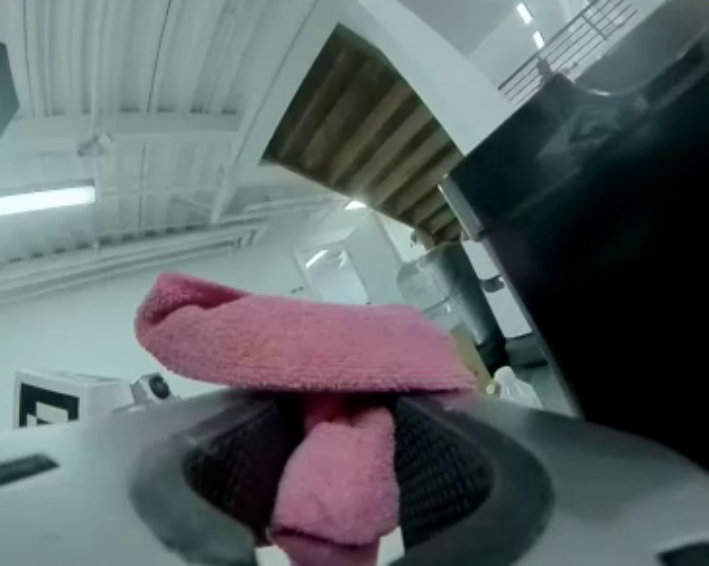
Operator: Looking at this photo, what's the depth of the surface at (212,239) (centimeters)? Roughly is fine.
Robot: That's 287 cm.
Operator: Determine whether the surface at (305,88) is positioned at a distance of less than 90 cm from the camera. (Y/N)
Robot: N
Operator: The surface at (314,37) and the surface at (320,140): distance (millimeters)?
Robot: They're about 1026 mm apart.
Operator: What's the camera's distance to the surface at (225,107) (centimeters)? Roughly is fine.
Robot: That's 183 cm.
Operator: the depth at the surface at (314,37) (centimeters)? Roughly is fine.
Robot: Roughly 135 cm from the viewpoint.
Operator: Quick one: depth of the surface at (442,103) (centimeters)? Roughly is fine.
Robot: 113 cm or so.
